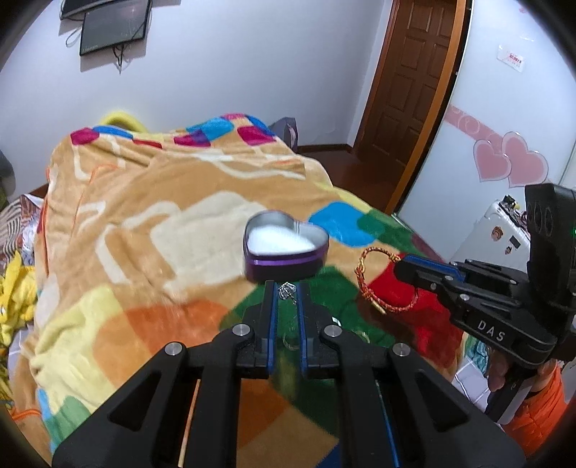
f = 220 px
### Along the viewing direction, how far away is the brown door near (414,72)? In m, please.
Approx. 1.250m

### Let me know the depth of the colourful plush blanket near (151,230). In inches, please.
Approx. 10.2in

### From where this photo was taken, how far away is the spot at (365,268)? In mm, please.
Approx. 260mm

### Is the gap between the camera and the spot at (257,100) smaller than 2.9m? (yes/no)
Yes

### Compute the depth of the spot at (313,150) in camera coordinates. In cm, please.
Approx. 201.5cm

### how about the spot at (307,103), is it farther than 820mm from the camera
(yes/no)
Yes

